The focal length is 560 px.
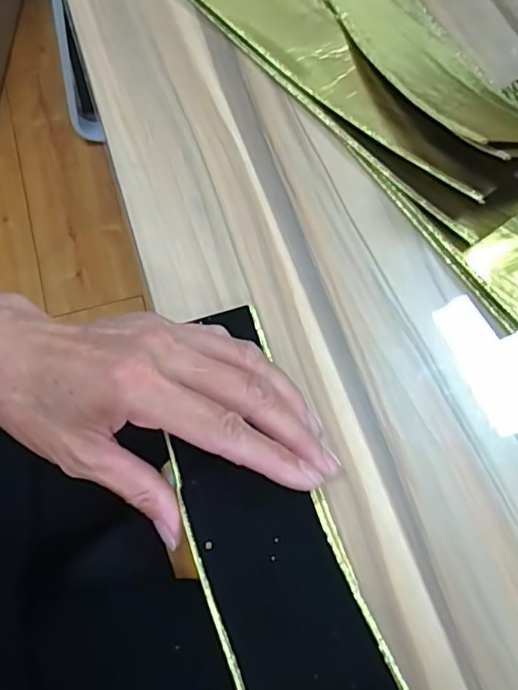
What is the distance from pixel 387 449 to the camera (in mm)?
271

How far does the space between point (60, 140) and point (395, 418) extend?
1230mm

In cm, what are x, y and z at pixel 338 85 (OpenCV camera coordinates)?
(4.7, -15.8, 34.1)

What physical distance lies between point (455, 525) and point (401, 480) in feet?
0.091

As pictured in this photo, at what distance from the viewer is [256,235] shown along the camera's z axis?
303 millimetres

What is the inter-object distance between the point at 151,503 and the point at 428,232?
203 millimetres

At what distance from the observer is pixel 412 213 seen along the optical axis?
31.7 centimetres

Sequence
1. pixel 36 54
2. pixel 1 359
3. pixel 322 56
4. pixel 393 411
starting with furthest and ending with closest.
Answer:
pixel 36 54 > pixel 322 56 > pixel 393 411 > pixel 1 359

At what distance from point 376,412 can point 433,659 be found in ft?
0.336

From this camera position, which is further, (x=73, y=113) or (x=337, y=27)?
(x=73, y=113)

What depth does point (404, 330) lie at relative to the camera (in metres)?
0.297

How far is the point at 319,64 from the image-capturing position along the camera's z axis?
0.348 metres

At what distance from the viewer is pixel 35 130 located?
4.087ft

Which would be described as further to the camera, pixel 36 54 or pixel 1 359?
pixel 36 54

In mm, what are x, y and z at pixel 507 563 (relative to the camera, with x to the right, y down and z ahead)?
(104, 92, 255)

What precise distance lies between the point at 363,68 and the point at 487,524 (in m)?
0.265

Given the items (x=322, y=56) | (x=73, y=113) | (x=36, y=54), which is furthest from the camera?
(x=36, y=54)

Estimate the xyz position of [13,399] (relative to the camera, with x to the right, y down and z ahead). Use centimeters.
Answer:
(-10.1, 2.2, 22.1)

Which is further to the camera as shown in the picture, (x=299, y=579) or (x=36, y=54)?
(x=36, y=54)

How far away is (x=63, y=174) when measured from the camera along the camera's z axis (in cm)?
126.3

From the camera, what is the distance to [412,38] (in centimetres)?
35.6

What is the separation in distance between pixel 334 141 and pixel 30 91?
1168mm

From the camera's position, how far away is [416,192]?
31.6cm
